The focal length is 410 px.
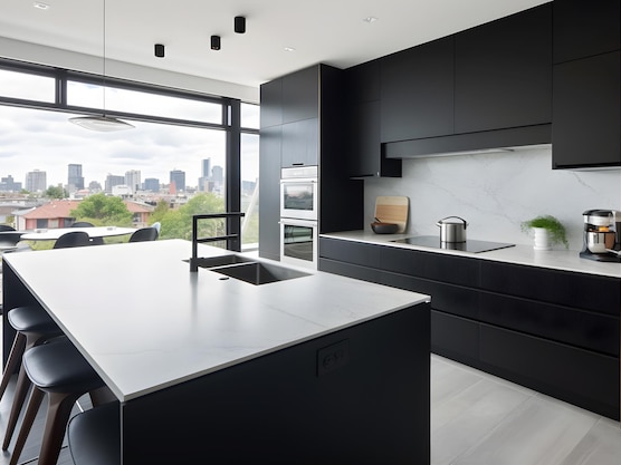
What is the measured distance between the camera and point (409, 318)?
1541 millimetres

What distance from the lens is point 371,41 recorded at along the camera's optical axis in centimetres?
353

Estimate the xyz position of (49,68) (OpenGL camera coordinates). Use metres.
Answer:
(-2.51, 1.58, -3.99)

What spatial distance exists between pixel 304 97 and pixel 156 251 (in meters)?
2.37

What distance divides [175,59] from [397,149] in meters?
2.41

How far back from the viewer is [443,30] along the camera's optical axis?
3229 mm

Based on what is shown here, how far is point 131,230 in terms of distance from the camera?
4.51 meters

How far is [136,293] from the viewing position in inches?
67.3

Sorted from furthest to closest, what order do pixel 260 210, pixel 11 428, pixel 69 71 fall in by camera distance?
pixel 260 210 → pixel 69 71 → pixel 11 428

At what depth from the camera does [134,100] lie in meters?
4.56

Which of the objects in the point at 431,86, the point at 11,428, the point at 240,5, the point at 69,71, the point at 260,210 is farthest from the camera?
the point at 260,210

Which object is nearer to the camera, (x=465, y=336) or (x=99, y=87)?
(x=465, y=336)

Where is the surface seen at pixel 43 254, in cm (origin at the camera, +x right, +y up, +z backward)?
(-171, -14, -266)

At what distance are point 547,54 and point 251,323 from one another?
266 centimetres

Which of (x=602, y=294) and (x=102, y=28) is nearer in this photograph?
(x=602, y=294)

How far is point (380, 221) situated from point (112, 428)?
11.4ft

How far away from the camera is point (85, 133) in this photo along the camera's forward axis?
428 centimetres

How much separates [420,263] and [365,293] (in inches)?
63.9

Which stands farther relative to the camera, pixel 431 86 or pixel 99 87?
pixel 99 87

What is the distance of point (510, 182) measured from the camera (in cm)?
331

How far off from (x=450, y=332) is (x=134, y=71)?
4034 mm

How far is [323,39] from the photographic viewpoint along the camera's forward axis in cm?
351

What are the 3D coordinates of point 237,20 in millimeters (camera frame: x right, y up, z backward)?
(-541, 1571, -3059)
